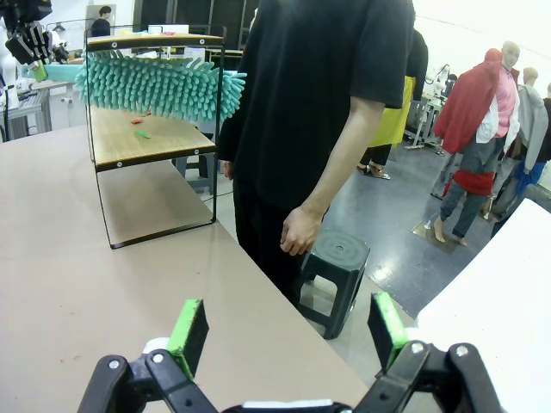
**Question:** Tell me if point [57, 107] is farther away than point [300, 71].
**Answer:** Yes

**Question:** whats closer to the camera point [499, 381] or point [342, 329]
**Answer:** Point [499, 381]

**Question:** I'd like to know the distance between point [499, 381] and point [300, 71].
**Answer:** 67.2 centimeters

**Question:** What is the distance between the camera and point [55, 385]?
**Answer:** 26.9 centimeters

**Question:** How far away from the viewer does point [140, 314] sit?
**Answer:** 39.3 centimeters

**Question:** If I drew a straight line from point [341, 218] to point [342, 329], how long would it be?
**Answer:** 110.4 centimeters

